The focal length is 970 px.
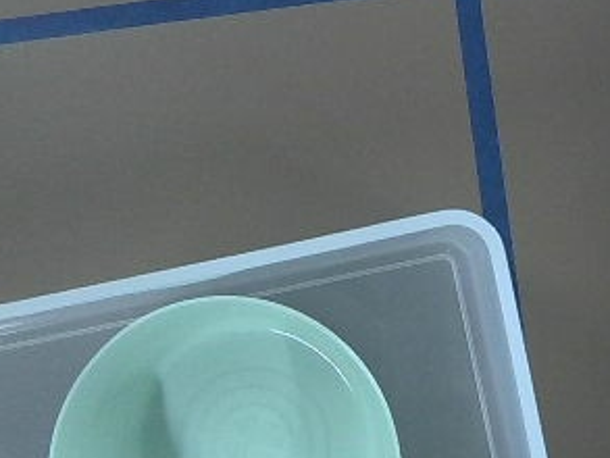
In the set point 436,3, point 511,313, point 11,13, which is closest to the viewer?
point 511,313

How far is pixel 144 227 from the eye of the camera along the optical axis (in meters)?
0.392

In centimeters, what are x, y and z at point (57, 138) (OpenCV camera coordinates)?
(-9.7, -3.6, 39.6)

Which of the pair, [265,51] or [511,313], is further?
[265,51]

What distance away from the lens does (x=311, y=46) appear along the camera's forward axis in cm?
38.0

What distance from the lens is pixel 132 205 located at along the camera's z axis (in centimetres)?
39.2

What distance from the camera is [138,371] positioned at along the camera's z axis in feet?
1.230

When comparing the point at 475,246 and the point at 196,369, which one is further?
the point at 196,369

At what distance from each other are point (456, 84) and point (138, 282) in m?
0.152

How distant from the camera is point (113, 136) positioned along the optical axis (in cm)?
39.3

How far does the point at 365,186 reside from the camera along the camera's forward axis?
1.240ft

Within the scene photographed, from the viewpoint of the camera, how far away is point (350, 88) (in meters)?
0.378

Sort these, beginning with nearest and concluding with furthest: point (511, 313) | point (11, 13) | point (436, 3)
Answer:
point (511, 313) → point (436, 3) → point (11, 13)

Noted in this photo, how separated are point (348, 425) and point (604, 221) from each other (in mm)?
124

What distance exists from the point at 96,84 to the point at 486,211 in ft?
0.530

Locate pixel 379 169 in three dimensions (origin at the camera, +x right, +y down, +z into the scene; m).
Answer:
(0.029, -0.023, 0.377)

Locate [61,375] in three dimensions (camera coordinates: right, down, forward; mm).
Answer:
(-93, 56, 395)

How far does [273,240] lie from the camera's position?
0.384 metres

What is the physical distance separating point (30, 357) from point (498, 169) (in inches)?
7.68

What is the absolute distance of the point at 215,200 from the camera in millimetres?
387

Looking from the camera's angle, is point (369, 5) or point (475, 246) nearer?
point (475, 246)

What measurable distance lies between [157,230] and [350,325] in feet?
0.278

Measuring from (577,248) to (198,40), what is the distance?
0.170m
